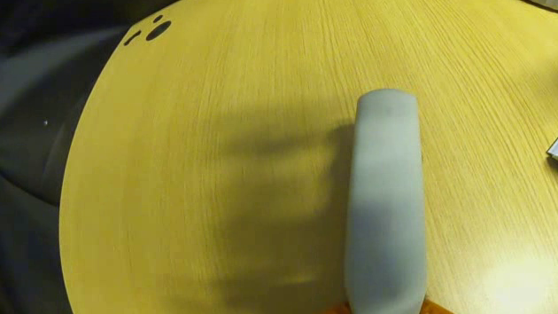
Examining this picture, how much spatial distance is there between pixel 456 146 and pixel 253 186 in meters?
0.155

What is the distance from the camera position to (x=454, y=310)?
125mm

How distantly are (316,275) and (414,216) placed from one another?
9.5cm

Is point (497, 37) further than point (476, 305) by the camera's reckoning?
Yes

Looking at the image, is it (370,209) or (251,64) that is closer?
(370,209)

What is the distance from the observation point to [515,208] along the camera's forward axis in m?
0.135

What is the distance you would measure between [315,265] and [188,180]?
5.57 inches

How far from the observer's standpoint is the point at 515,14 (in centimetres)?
19.8

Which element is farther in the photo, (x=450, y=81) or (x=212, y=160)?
(x=212, y=160)

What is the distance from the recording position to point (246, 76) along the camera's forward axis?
278mm

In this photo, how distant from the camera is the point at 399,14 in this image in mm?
249

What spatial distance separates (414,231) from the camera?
0.102 meters

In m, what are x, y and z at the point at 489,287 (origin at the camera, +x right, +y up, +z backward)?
(0.123, -0.095, -0.122)

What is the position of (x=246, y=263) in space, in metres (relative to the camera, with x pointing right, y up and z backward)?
(-0.029, -0.086, -0.195)

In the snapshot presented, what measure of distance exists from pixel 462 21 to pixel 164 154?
0.341 metres

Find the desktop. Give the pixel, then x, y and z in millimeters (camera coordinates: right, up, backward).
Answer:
(515,286), at (141, -97, -114)

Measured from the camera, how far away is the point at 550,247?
4.42 inches

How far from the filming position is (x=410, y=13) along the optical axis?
24.4 cm
